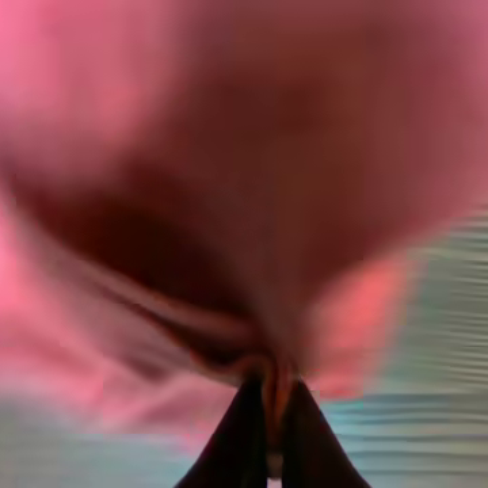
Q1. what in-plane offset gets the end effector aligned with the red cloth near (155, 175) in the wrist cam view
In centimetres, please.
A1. left: 3.8 cm and up: 3.2 cm

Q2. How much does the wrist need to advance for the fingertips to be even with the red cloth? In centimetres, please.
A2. ~6.6 cm

